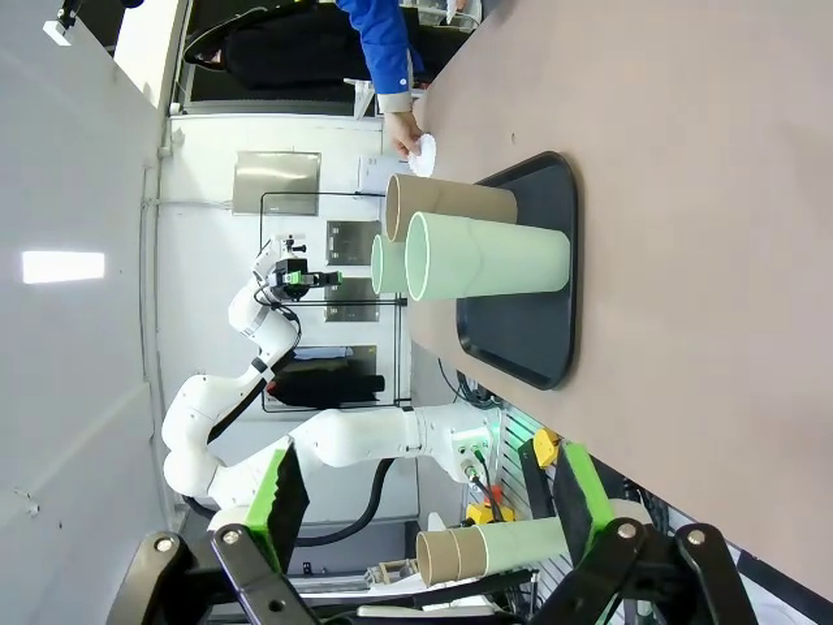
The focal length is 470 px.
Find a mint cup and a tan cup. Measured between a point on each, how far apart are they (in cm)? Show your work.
Mint cup: at (458, 257), depth ≈ 42.4 cm
Tan cup: at (411, 194), depth ≈ 53.9 cm
Gap across the image ≈ 10.1 cm
Depth gap = 53.9 - 42.4 = 11.5 cm
Straight-line distance = √(gap across the image² + depth gap²) = √(10.1² + 11.5²) = 15.3 cm
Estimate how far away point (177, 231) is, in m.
3.909
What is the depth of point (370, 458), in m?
0.964
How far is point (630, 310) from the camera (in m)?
0.383
